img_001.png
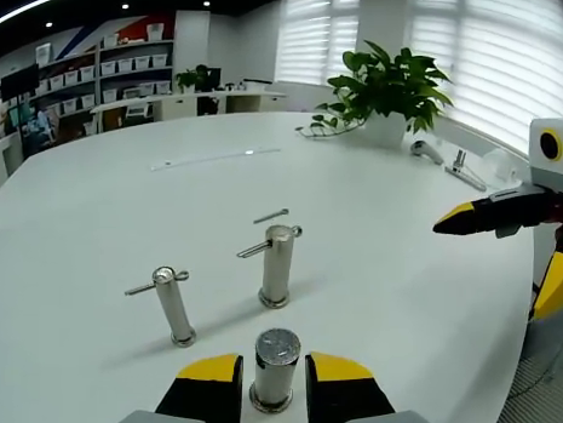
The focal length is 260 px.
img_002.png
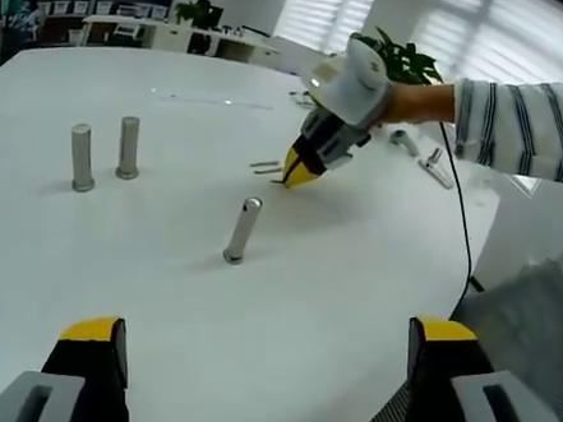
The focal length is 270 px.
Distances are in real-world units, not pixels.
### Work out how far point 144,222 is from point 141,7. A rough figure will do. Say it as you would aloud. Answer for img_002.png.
five thousand one hundred sixty-one millimetres

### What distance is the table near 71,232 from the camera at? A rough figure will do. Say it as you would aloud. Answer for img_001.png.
two hundred fifty millimetres

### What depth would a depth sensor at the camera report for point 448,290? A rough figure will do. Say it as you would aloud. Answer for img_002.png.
three hundred twenty-nine millimetres

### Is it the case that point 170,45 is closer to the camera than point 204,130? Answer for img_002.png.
no

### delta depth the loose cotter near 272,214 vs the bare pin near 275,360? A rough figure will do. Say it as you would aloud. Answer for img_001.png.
two hundred twenty-five millimetres

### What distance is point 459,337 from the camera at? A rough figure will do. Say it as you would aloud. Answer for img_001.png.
one hundred seventy-two millimetres

